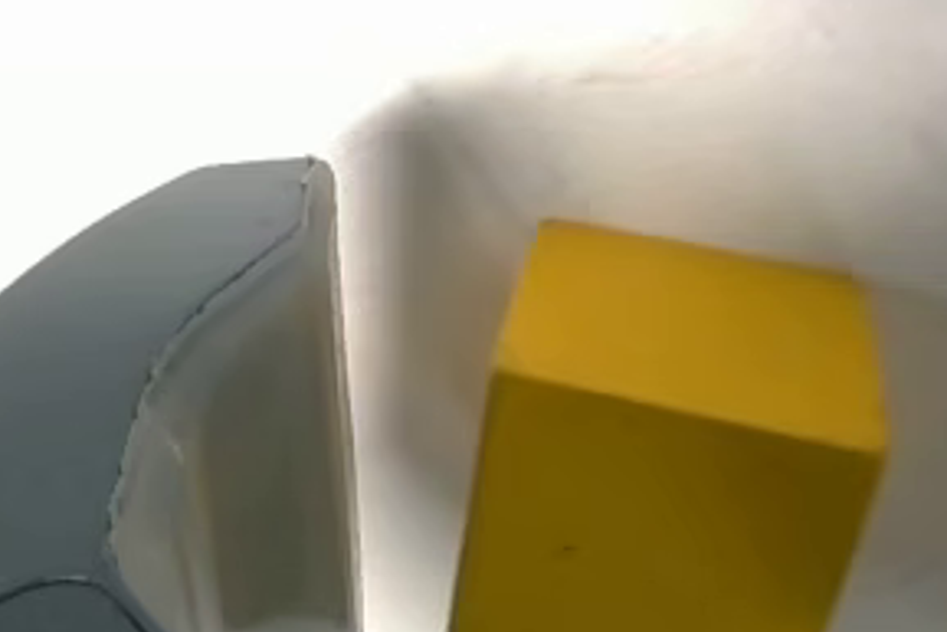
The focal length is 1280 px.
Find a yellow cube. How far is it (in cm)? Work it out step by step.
Pixel: (689, 427)
Edge pixels: (484, 435), (865, 503)
Size in pixels = sqrt((865 - 484)**2 + (503 - 435)**2) = 387 px
True size ~ 3.8 cm
Depth = focal length * true size / size in pixels = 1280 * 3.8 / 387 = 12.6 cm
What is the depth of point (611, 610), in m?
0.140
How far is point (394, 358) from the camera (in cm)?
18.1
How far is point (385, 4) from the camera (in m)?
0.159
